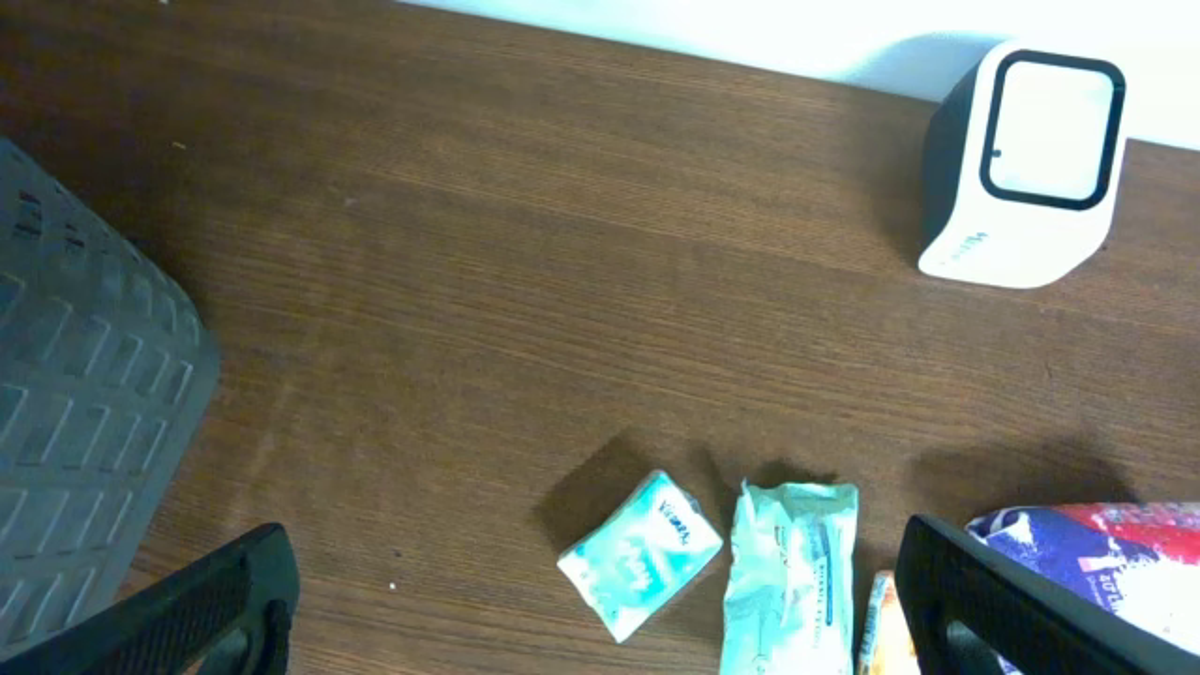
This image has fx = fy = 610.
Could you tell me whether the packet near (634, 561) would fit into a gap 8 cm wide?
yes
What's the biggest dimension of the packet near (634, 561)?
approximately 7.6 cm
